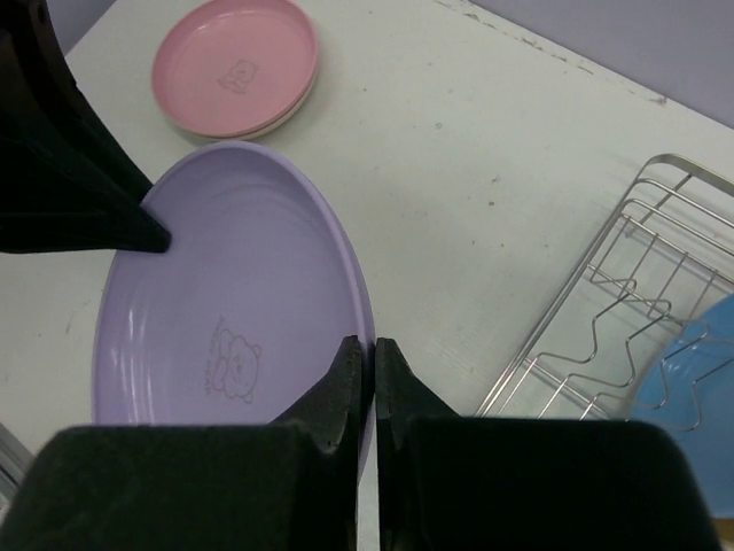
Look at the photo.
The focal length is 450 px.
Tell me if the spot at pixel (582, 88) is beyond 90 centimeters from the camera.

No

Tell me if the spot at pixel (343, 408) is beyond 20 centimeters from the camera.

No

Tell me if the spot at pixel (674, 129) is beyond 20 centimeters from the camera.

Yes

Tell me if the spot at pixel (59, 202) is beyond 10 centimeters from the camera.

Yes

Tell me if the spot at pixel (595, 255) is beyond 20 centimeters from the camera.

Yes

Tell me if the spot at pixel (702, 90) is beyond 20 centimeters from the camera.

Yes

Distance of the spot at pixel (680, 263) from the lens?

43.1 centimeters

